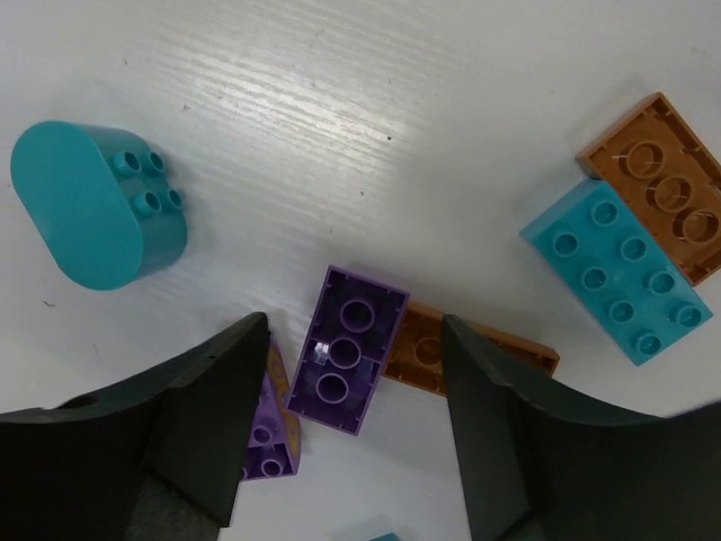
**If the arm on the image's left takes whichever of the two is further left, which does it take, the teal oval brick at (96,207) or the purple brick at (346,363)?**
the teal oval brick

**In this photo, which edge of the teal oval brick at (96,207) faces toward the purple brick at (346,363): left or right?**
right

